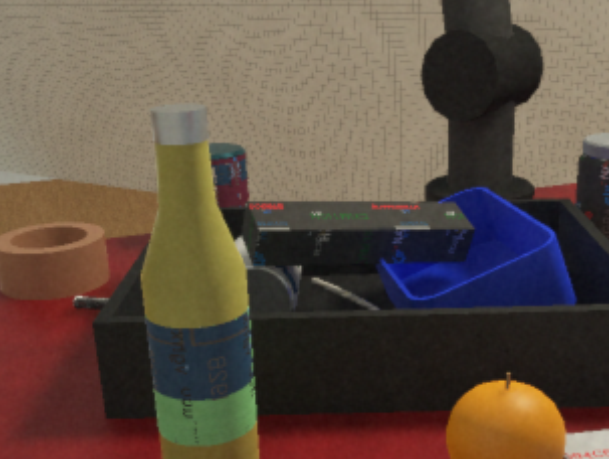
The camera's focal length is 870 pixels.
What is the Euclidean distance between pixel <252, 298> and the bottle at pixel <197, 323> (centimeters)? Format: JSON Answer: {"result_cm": 24.5}
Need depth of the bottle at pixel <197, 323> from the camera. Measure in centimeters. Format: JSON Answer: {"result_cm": 48.4}
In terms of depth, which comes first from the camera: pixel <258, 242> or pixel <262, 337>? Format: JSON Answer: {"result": "pixel <262, 337>"}
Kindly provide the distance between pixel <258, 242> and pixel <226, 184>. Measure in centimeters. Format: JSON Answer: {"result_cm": 27.9}
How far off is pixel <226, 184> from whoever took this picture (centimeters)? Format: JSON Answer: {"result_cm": 97.5}
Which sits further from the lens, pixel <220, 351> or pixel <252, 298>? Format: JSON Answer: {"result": "pixel <252, 298>"}
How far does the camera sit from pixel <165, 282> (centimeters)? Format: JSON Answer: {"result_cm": 48.0}
